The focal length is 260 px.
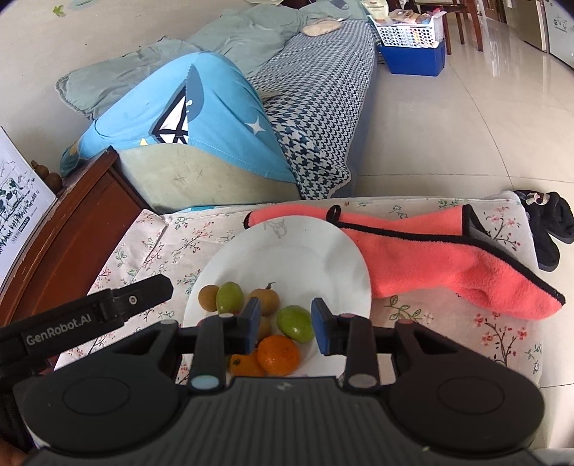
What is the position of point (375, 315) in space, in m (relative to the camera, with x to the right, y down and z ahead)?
(0.082, 0.066, 0.220)

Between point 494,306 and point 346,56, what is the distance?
951mm

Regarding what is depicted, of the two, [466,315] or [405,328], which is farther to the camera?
[466,315]

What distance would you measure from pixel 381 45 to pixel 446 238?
1654 millimetres

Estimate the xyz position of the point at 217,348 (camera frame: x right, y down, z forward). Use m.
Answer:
(-0.019, 0.031, 0.072)

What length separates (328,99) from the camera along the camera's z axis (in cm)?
57.7

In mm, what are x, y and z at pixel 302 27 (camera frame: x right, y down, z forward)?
(110, -1218, 1161)

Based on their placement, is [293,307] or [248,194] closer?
[293,307]

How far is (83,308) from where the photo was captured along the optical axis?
0.107 meters

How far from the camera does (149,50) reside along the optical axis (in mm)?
736

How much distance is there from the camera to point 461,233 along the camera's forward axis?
19.5 centimetres

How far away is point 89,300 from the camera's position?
0.112 meters

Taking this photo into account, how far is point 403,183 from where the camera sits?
76.1 cm

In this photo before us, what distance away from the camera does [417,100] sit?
1.048 meters

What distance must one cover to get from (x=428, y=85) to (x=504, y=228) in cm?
135.8

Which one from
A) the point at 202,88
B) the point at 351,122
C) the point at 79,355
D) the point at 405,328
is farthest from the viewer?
the point at 351,122

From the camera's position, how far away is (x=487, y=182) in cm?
62.2

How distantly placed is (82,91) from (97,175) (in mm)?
411

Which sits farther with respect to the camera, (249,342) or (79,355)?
(79,355)

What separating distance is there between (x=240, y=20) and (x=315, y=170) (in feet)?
3.673

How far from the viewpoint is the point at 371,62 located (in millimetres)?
1064

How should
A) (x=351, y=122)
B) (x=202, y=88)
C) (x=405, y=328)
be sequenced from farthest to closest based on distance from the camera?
(x=351, y=122)
(x=202, y=88)
(x=405, y=328)

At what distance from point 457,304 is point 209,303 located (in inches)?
9.62
